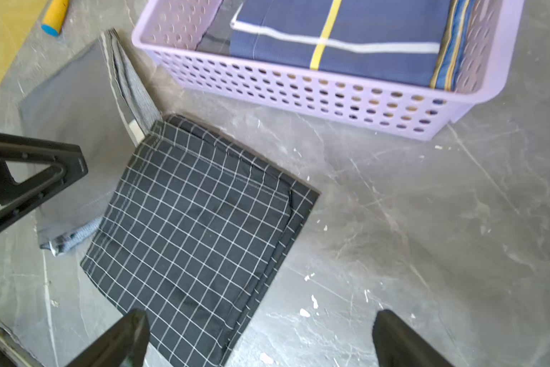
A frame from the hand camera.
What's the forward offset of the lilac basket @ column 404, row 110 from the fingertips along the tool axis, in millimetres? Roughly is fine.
142 mm.
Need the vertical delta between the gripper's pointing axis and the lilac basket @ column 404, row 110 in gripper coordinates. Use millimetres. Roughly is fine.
That's 50 mm up, gripper frame.
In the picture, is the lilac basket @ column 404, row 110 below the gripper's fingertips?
No.
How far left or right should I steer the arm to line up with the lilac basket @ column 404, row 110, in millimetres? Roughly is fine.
My estimate is 121 mm right.
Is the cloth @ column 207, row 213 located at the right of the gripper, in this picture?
no
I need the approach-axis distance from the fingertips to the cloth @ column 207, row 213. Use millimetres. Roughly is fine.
I'd say 169 mm.
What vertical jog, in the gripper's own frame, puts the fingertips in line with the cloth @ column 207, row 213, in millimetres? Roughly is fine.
Move 63 mm down.
